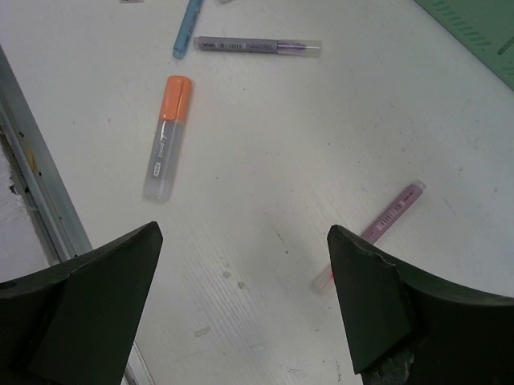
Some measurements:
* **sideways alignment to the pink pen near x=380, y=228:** 10.4 centimeters right
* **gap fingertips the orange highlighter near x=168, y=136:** 16.9 centimeters
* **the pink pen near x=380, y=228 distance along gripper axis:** 5.7 centimeters
